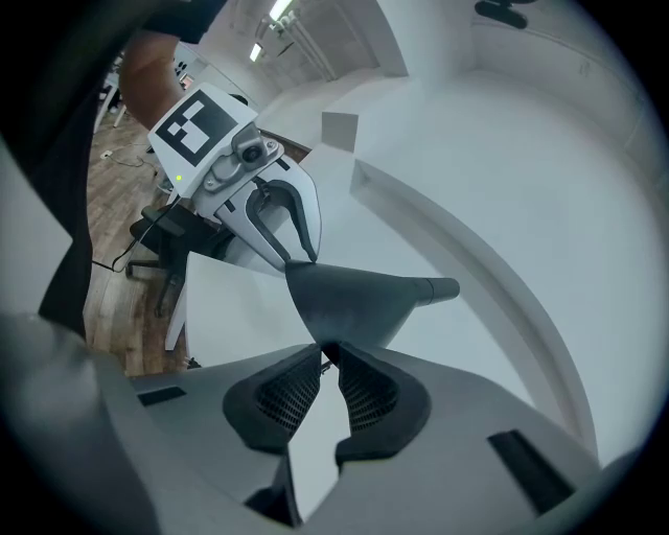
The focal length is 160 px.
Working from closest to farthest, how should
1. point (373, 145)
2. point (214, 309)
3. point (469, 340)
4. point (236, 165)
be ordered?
point (236, 165)
point (214, 309)
point (469, 340)
point (373, 145)

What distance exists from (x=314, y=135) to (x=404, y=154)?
988mm

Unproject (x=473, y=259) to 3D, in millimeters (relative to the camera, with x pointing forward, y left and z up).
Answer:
(525, -565, 24)

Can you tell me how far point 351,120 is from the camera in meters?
0.652

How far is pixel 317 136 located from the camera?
1145 millimetres

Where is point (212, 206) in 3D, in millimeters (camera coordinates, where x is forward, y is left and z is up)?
(126, 118, 57)

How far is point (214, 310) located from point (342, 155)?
0.944 metres

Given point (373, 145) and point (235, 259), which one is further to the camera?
point (235, 259)

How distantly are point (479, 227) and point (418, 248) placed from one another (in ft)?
0.881

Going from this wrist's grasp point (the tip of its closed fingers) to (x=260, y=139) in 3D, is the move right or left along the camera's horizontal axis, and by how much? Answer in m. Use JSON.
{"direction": "left", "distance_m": 0.054}

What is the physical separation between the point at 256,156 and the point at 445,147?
83.0 cm

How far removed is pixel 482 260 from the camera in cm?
48.4

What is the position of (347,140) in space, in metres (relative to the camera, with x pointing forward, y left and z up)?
(0.749, -0.073, 0.700)

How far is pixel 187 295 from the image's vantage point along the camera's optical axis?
343mm

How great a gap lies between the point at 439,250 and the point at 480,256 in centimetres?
16.9

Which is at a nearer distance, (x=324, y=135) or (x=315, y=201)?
(x=315, y=201)

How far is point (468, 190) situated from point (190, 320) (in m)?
0.974

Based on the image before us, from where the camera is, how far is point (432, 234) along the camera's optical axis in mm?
636

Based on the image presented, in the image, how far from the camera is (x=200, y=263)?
446 millimetres

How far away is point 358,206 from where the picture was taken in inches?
34.34

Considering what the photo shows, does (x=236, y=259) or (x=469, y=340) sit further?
(x=236, y=259)

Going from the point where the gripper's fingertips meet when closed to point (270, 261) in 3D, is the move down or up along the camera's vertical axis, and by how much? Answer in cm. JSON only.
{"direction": "up", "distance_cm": 5.7}

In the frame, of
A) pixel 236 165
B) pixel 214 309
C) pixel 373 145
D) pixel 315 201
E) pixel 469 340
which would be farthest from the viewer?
pixel 373 145

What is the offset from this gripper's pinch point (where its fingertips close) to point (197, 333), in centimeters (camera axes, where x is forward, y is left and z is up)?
(19.4, 33.3, -11.6)

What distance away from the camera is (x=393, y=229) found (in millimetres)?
735

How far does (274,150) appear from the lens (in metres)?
0.128

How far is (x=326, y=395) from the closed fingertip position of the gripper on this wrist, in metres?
0.520
